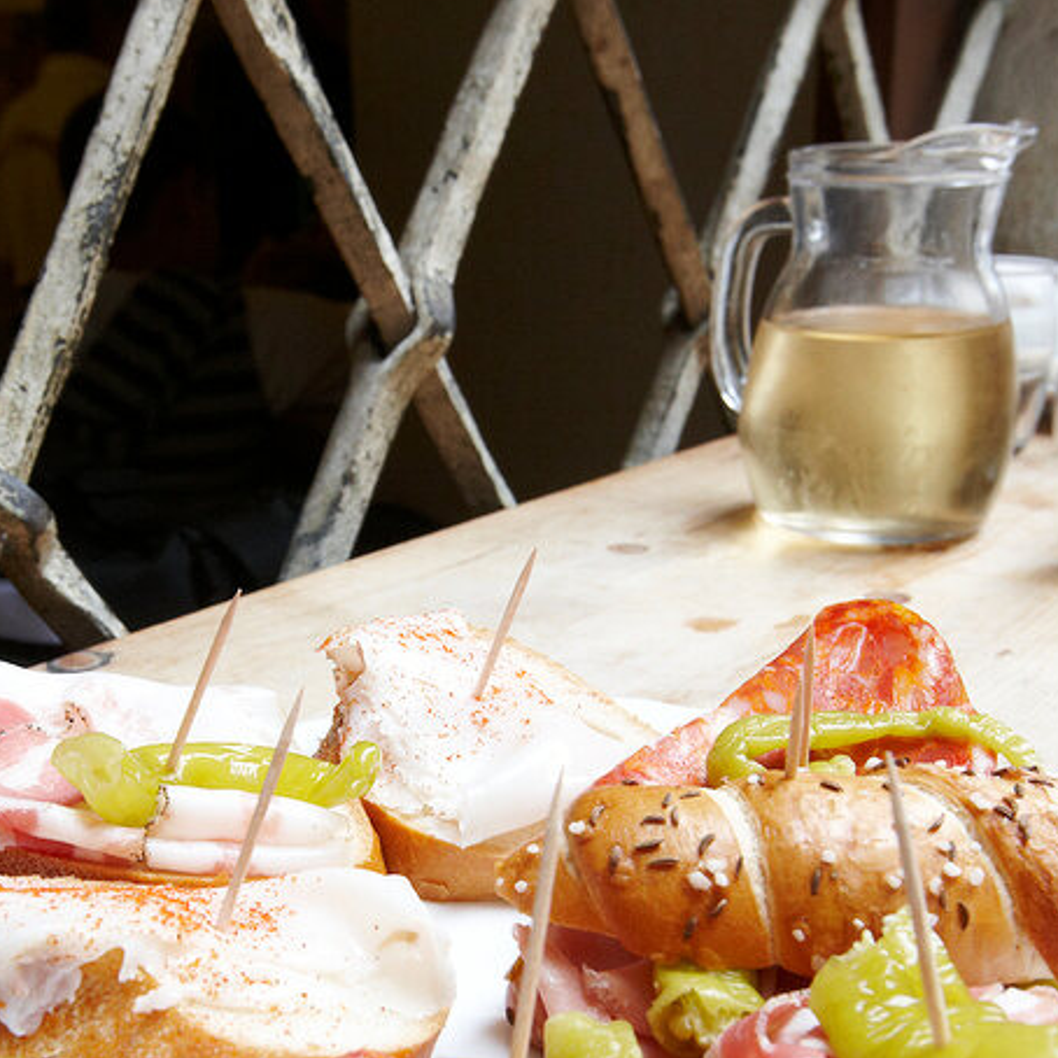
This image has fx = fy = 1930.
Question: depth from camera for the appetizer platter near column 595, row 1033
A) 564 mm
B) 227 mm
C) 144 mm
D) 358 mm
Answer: D

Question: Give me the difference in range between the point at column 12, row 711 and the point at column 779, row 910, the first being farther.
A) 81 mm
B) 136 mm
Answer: A

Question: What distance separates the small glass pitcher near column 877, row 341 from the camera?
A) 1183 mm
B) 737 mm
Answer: B

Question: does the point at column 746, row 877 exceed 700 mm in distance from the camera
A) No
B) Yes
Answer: A

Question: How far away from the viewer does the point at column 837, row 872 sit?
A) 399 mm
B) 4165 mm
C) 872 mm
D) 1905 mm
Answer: A

